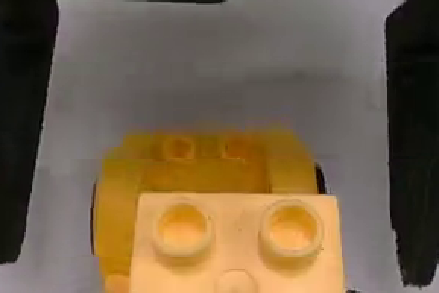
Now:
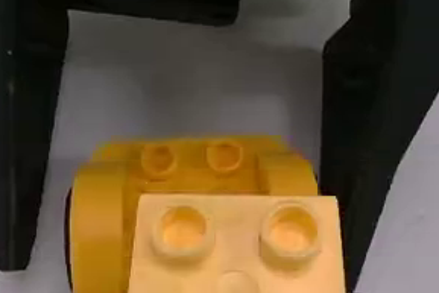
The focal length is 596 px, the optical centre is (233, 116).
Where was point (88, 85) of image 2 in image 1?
[60, 121]
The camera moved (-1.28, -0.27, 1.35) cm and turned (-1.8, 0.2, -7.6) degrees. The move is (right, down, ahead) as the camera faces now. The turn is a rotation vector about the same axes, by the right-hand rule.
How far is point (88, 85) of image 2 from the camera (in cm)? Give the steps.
In image 1: (60, 121)
Lens distortion: small
With the camera's turn undone = (60, 121) rotated by (1.8, -0.2, 7.6) degrees = (60, 79)
Shift in x = 60 - 88 = -28 px
Pixels from centre = 60 - 233 = -173 px
Depth = (focal length × move right - pixels from centre × move ahead) / shift = (596 × (-1.28) - (-173) × 1.35) / (-28) = (-762.88 - (-233.55)) / (-28) = -529.33 / (-28) = 18.9 cm
